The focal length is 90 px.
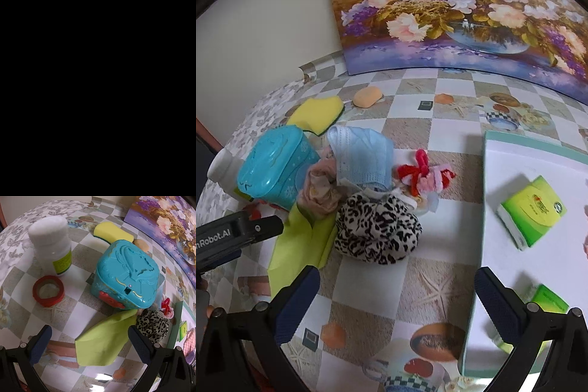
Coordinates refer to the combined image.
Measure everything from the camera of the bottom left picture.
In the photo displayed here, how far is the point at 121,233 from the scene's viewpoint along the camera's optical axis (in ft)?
0.65

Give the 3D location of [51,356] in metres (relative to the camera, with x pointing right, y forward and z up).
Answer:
(-0.079, 0.119, -0.110)

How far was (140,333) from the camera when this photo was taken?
8.6 centimetres

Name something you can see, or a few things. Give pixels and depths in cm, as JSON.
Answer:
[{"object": "lime green cloth", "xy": [103, 337], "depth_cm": 14.6}, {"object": "red tape roll", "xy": [48, 290], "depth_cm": 15.1}, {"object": "white bottle", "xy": [52, 246], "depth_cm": 8.9}, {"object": "teal plastic box", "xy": [125, 277], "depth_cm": 9.1}, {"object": "yellow sponge", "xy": [112, 233], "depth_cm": 19.1}]

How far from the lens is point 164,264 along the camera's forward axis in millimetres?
255

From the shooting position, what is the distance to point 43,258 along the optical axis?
0.332 ft

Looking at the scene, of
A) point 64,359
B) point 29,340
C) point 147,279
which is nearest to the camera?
point 29,340

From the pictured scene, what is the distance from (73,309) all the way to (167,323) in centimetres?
19.2

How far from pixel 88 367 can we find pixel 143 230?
46.7 centimetres

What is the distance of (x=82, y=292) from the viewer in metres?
0.17

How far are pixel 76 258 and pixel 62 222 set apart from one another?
0.10 m

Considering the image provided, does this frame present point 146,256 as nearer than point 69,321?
Yes

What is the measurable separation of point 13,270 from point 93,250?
0.20 m

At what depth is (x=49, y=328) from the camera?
0.09 metres

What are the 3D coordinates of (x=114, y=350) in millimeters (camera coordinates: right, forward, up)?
(32, 140, -100)

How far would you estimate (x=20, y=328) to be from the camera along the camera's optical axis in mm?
118

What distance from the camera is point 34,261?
0.523 ft

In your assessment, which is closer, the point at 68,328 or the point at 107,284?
the point at 107,284
